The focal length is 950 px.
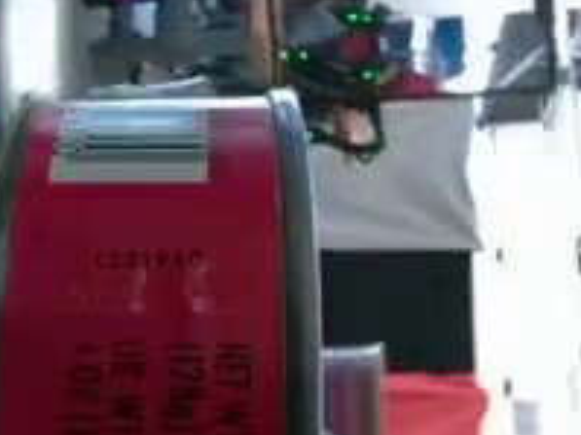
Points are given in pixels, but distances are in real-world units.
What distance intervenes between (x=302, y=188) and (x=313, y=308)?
0.013 meters

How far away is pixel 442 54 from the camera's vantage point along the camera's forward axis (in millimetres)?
4889

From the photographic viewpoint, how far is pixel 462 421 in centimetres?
508.6

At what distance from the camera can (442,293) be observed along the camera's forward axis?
544.2cm

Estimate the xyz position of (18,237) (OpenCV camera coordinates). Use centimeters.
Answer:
(-2.6, 0.2, 9.0)

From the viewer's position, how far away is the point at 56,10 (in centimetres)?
29.5

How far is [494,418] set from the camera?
4.927m

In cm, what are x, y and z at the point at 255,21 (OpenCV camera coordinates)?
(-14.8, -71.5, 365.1)

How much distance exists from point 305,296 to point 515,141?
5.251 metres

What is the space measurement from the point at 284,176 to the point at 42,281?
2.6 cm

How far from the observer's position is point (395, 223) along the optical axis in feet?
17.636

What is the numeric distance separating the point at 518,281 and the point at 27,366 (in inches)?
206.66

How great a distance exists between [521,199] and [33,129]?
17.246 feet

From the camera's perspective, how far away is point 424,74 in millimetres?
4860

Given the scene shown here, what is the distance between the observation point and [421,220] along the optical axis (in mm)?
5333

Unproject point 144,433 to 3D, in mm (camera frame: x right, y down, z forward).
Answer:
(-13, 20, 86)

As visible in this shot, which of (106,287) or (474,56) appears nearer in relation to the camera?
(106,287)

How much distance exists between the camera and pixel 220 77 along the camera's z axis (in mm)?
3956

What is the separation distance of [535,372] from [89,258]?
5151mm
